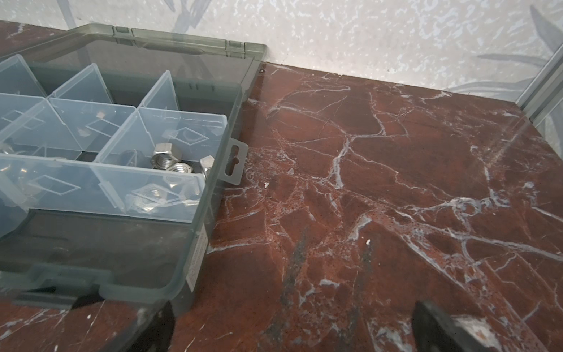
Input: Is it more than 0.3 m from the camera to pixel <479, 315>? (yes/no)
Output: no
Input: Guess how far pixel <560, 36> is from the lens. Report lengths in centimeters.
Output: Close to 33.0 cm.
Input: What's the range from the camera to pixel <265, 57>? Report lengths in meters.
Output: 0.426 m from the camera.
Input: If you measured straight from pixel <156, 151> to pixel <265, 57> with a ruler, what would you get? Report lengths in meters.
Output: 0.283 m
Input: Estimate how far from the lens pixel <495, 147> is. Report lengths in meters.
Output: 0.295 m, roughly.
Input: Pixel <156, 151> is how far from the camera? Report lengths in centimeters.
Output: 21.9 cm.
